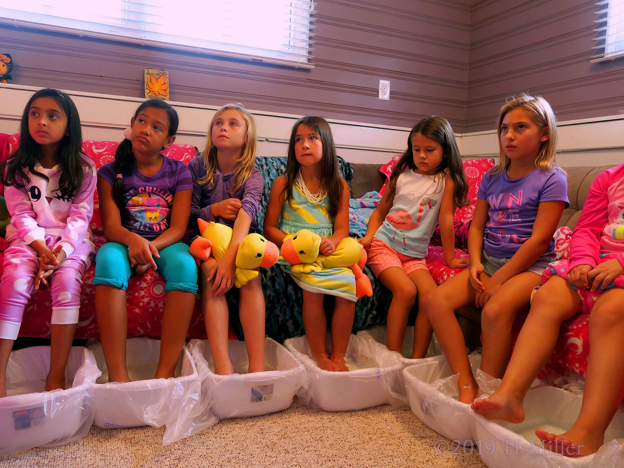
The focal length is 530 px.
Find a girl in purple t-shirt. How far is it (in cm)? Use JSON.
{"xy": [505, 240], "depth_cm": 175.9}
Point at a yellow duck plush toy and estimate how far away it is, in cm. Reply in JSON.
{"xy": [317, 261], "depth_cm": 176.8}
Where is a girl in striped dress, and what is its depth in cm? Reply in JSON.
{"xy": [328, 222], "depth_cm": 198.5}
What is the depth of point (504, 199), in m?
1.798
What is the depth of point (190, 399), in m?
1.457
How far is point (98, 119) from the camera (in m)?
2.440
